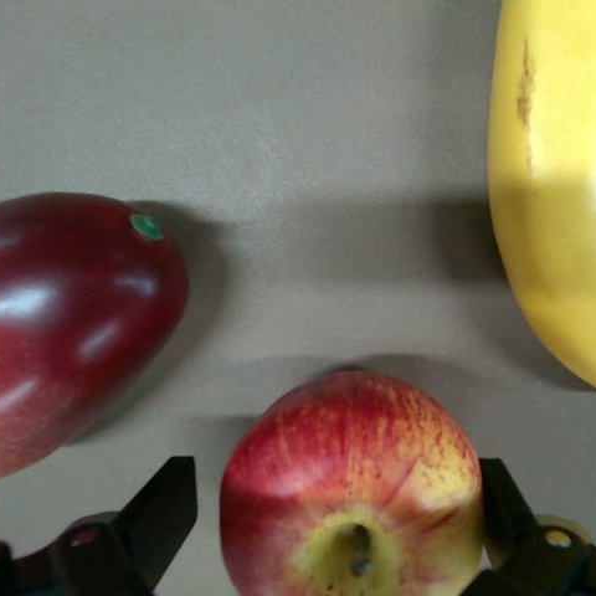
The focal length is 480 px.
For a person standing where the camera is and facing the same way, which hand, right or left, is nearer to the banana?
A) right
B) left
A
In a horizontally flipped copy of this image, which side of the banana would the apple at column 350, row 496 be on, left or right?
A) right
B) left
A
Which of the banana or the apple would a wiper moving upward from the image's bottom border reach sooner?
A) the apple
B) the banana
A
